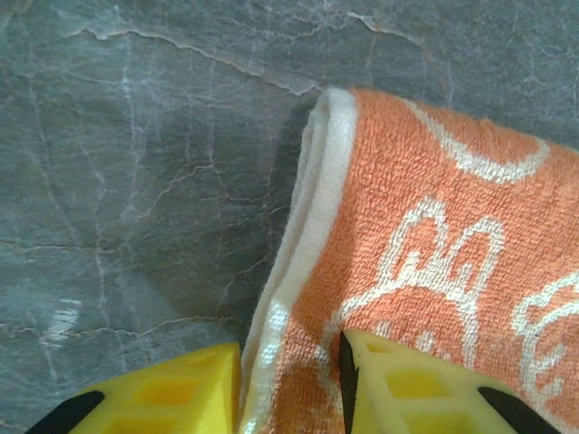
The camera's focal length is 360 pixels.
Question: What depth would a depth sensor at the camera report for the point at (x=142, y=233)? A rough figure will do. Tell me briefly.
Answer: That's 94 millimeters.

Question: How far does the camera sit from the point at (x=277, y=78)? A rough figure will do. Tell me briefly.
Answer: That's 94 millimeters.

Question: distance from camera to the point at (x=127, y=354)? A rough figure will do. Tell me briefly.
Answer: Looks like 98 millimeters.

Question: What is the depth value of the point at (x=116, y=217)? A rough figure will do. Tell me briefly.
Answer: 91 millimeters from the camera.

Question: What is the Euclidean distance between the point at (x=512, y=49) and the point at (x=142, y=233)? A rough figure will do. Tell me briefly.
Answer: approx 122 millimeters

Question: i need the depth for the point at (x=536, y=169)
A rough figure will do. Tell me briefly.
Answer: Somewhere near 93 millimeters.

